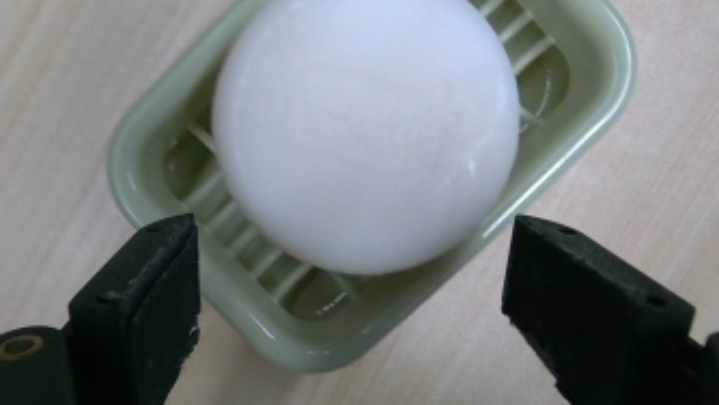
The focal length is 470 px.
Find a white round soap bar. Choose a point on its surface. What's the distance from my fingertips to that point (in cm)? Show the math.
Where the fingertips would meet: at (352, 246), depth ≈ 11.4 cm
White round soap bar: at (367, 95), depth ≈ 10.1 cm
Forward = object depth − fingertip depth = 10.1 − 11.4 = -1.3 cm
Right of the fingertips ≈ 0.2 cm
Down from the fingertips ≈ -3.3 cm
Distance = √(forward² + right² + down²) = √((-1.3)² + 0.2² + (-3.3)²) = 3.6 cm
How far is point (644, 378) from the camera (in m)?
0.07
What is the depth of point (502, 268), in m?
0.15
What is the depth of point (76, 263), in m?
0.15
